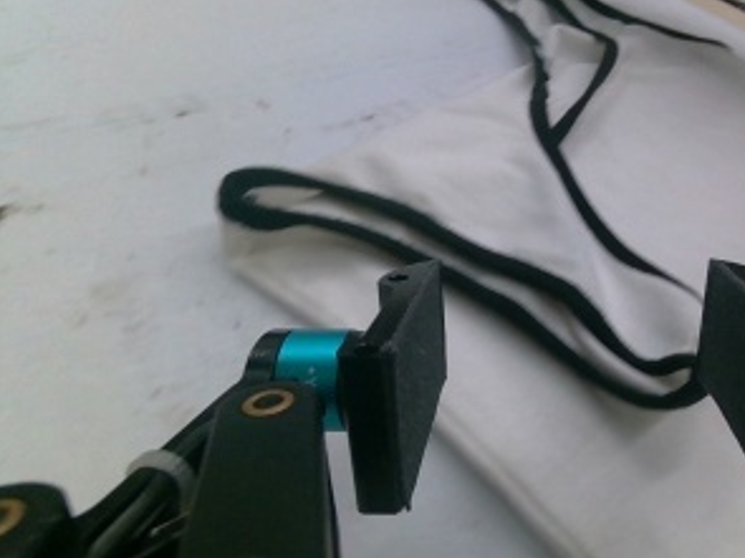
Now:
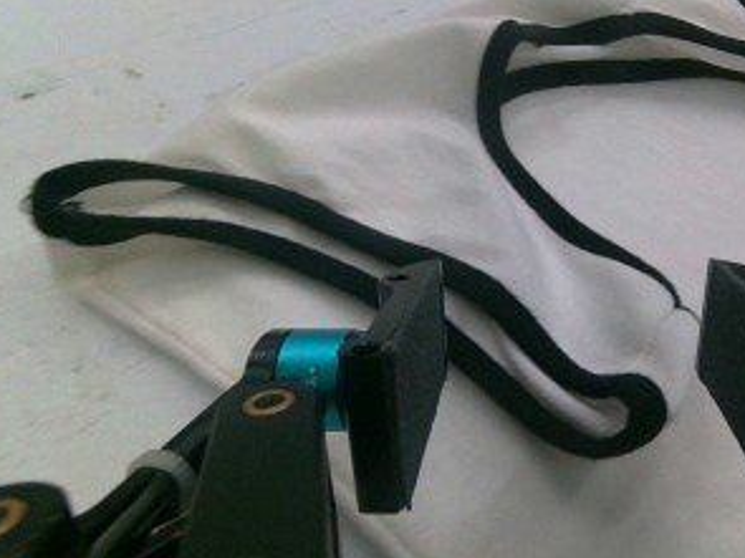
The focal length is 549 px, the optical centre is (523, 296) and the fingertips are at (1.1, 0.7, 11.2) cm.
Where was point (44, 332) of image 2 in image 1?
[211, 295]
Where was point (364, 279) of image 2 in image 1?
[461, 275]
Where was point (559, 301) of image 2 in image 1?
[619, 307]
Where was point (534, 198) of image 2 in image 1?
[593, 224]
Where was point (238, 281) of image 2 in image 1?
[364, 270]
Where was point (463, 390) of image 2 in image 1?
[547, 365]
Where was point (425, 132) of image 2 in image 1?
[505, 170]
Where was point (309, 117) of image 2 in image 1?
[419, 153]
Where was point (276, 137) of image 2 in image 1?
[394, 165]
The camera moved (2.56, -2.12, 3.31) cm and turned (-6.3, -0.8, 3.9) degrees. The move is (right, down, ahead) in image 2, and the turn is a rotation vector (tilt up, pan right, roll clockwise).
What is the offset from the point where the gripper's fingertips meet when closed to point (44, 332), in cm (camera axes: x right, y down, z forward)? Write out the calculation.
In image 1: (211, 295)
Lens distortion: small
Without the rotation = (211, 295) rotated by (6.3, 0.8, -3.9) degrees = (218, 256)
Disparity in x = 218 − 44 = 174 px
Pixels from centre = 218 − 523 = -305 px
Depth = (focal length × move right − pixels from centre × move ahead) / disparity = (549 × 2.56 − (-305) × 3.31) / 174 = (1405.44 − (-1009.55)) / 174 = 2414.99 / 174 = 13.9 cm
Right of the camera ≈ -12.3 cm
Down from the camera ≈ 0.9 cm
Offset = (right, down, depth) − fingertips = (-12.3, 0.9, 13.9) − (1.1, 0.7, 11.2) = (-13.4, 0.2, 2.7) cm
Between the fingers? no
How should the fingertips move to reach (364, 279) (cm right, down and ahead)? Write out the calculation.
In image 1: (461, 275)
Lens distortion: small
Without the rotation = (461, 275) rotated by (6.3, 0.8, -3.9) degrees = (465, 218)
Disparity in x = 465 − 364 = 101 px
Pixels from centre = 465 − 523 = -58 px
Depth = (focal length × move right − pixels from centre × move ahead) / disparity = (549 × 2.56 − (-58) × 3.31) / 101 = (1405.44 − (-191.98)) / 101 = 1597.42 / 101 = 15.8 cm
Right of the camera = (x − centre x) × depth / focal length = (364 − 523) × 15.8 / 549 = -4.6 cm
Down from the camera = (y − centre y) × depth / focal length = (279 − 296) × 15.8 / 549 = -0.5 cm
Offset = (right, down, depth) − fingertips = (-4.6, -0.5, 15.8) − (1.1, 0.7, 11.2) = (-5.7, -1.2, 4.6) cm
Between the fingers? no
